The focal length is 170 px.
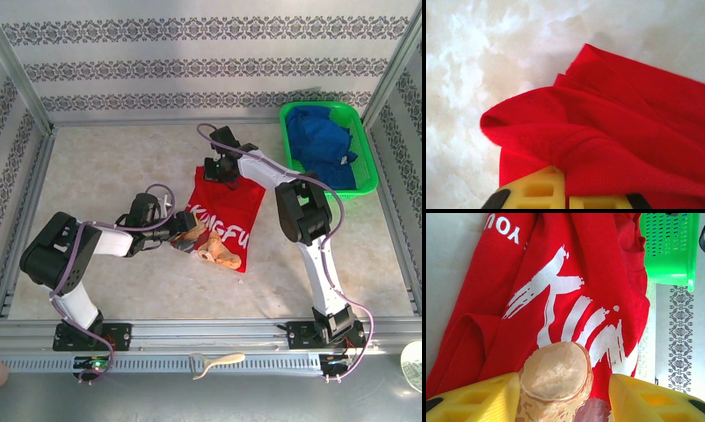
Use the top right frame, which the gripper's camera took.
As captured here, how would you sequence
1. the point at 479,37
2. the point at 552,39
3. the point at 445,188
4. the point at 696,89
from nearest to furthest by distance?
the point at 696,89
the point at 552,39
the point at 479,37
the point at 445,188

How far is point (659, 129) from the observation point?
0.091 m

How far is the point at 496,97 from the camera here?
0.138 metres

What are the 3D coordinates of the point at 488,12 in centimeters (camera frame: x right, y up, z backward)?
(-6.1, 7.6, -13.6)

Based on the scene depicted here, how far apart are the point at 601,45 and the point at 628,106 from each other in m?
0.040

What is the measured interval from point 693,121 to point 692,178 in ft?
0.096

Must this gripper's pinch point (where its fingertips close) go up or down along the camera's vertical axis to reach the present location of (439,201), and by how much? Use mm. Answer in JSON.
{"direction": "down", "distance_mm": 63}

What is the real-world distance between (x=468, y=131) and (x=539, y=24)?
0.111 meters

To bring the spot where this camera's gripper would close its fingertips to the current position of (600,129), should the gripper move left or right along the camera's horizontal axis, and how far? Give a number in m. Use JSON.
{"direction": "right", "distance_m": 0.020}

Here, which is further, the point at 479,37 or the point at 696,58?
the point at 479,37

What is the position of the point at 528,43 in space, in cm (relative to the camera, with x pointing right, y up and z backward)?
(-2.7, 4.5, -12.4)

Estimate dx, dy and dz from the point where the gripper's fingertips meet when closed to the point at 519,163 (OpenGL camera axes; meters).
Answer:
(-0.034, -0.005, -0.028)

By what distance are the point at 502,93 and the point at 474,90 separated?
0.104ft

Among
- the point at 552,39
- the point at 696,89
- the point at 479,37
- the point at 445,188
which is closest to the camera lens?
the point at 696,89

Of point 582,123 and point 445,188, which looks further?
point 445,188

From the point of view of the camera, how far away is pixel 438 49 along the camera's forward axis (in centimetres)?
16.2

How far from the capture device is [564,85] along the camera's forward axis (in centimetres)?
11.1

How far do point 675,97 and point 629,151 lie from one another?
38 mm

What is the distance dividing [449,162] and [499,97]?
9.2 centimetres

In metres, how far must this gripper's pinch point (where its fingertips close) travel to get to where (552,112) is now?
0.035

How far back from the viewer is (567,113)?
0.107m

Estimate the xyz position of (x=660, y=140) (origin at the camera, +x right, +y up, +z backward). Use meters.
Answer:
(0.051, -0.018, -0.091)

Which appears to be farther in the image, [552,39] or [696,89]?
[552,39]

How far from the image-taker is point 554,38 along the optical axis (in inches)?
4.55

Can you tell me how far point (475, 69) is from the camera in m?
0.145

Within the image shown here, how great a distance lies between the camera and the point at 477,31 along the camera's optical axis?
14.2cm

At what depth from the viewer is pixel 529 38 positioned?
0.123 m
